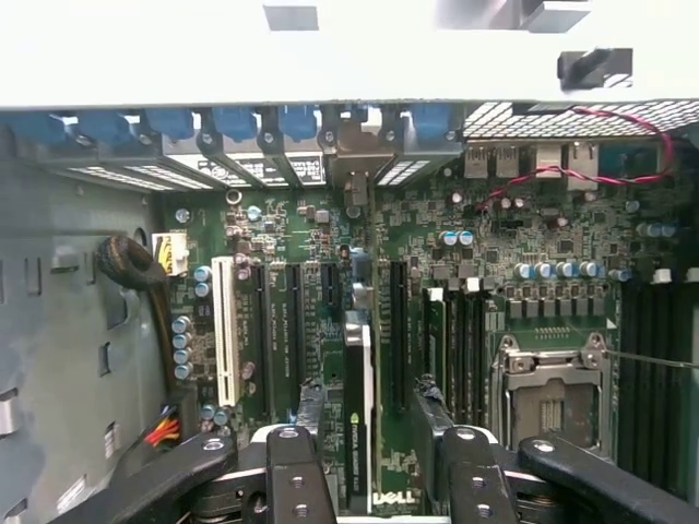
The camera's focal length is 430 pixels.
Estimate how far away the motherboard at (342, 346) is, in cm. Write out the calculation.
Actual span ≈ 27.2 cm
Edges: (175, 370), (620, 307)
Span in the image = √((620 − 175)² + (370 − 307)²) = 449 px
Distance = focal length × actual span / span in the image = 430 × 27.2 / 449 = 26.0 cm
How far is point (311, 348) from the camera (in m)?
0.26
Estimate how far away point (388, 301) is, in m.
0.26
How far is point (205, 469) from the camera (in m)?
0.09
